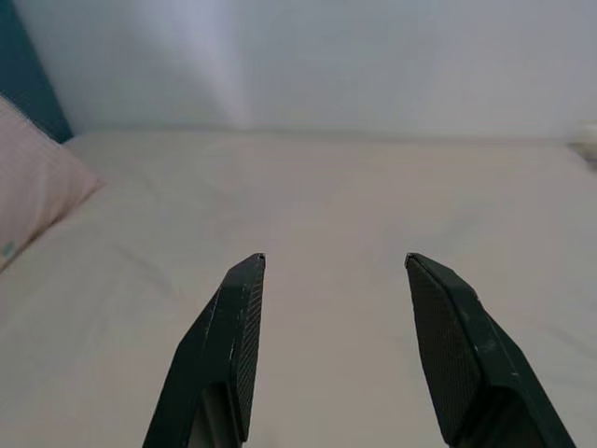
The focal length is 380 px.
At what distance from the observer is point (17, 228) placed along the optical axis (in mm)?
603

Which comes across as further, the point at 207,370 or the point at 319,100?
the point at 319,100

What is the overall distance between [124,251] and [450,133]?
70.8cm

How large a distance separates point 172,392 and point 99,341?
480 millimetres

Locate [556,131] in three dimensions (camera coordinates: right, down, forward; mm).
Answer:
(553, -190, 804)

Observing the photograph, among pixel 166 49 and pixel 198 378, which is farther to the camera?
pixel 166 49

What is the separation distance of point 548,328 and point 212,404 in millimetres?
503

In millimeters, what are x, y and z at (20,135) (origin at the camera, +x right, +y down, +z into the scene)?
(-466, -138, 613)

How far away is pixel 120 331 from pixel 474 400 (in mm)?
496

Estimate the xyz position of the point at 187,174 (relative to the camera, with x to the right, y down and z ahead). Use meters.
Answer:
(-0.240, -0.095, 0.790)

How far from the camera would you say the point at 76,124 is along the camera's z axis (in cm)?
96.6

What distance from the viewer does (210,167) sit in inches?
31.53

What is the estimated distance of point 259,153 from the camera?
2.720ft

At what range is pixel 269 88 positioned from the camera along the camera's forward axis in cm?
85.4

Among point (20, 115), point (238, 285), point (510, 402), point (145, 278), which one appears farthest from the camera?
point (20, 115)

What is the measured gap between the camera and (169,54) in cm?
85.2

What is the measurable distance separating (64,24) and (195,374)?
1058mm

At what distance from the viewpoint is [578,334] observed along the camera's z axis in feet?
1.438

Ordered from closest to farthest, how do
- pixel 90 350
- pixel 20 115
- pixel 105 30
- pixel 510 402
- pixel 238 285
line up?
pixel 510 402, pixel 238 285, pixel 90 350, pixel 20 115, pixel 105 30

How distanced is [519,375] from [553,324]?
47.9cm

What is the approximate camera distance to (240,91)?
2.854 ft

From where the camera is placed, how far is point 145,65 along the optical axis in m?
0.874

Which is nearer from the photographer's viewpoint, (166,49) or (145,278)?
(145,278)
